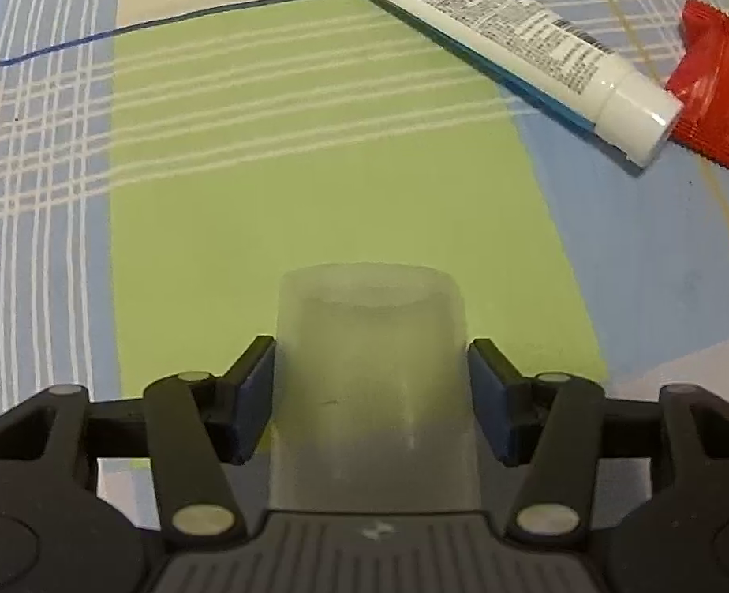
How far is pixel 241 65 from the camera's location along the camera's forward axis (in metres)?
0.21

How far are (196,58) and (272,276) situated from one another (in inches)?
3.76

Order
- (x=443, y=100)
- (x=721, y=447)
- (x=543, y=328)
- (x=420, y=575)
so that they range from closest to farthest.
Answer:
1. (x=420, y=575)
2. (x=721, y=447)
3. (x=543, y=328)
4. (x=443, y=100)

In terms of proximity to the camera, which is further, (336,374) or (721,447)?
(336,374)

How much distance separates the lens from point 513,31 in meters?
0.19

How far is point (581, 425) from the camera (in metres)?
0.09

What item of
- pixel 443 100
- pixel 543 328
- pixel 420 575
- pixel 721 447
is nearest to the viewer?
pixel 420 575

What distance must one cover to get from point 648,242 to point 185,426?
0.16 meters

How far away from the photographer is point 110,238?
7.40 inches

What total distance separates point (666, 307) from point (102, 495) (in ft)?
0.62

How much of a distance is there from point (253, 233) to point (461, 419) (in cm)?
9.3

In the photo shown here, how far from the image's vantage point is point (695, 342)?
6.82 inches

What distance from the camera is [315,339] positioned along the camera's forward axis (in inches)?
5.63

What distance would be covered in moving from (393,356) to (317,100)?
10.7 centimetres

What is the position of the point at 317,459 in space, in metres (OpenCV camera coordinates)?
(-0.011, 0.037, 0.132)

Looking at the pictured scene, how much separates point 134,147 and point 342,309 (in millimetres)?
109

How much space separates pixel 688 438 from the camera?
7.7 cm

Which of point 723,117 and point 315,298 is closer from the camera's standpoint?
point 315,298

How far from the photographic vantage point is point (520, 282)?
0.18 meters

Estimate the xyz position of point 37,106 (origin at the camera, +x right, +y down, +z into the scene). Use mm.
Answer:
(-133, -72, 204)

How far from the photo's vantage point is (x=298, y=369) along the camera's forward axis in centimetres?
14.1

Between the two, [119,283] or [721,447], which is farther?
[119,283]

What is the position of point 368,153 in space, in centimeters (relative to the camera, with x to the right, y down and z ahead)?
(0.1, -4.8, 19.5)
